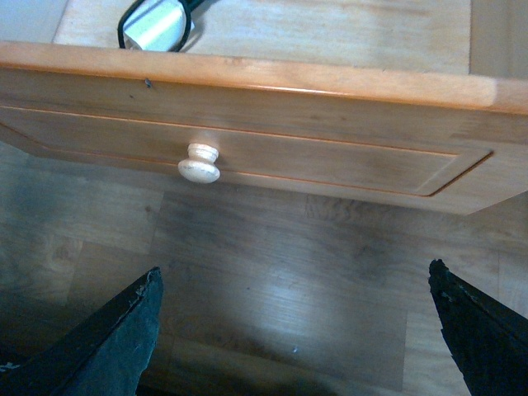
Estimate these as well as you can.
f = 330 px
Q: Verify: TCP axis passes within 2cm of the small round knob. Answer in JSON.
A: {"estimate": false}
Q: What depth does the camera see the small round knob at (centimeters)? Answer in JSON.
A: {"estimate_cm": 18.7}
